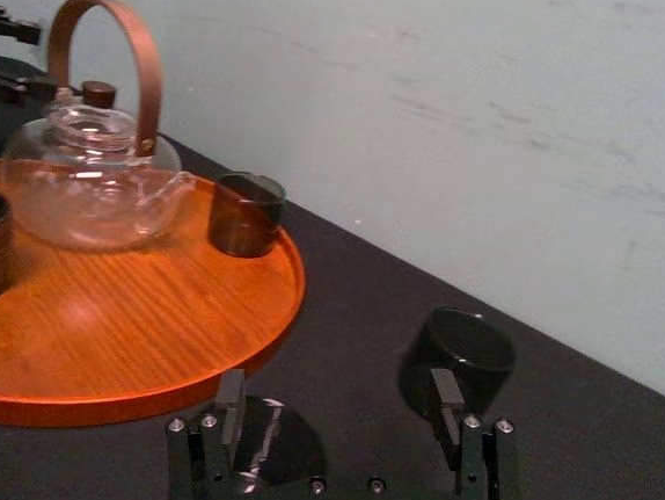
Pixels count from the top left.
Taking the surface at (103, 143) as the reference, the surface at (483, 165) is farther away by 12.2 centimeters.
The camera is separated from the surface at (83, 494) by 21.5 centimeters.
Depth comparison of the surface at (138, 276) and the surface at (438, 393): the farther is the surface at (138, 276).
The distance between the lens and the surface at (83, 42) is 71.2 centimeters.
A string stretched from the surface at (83, 42) to the surface at (138, 276) would measure 55.3 centimeters.
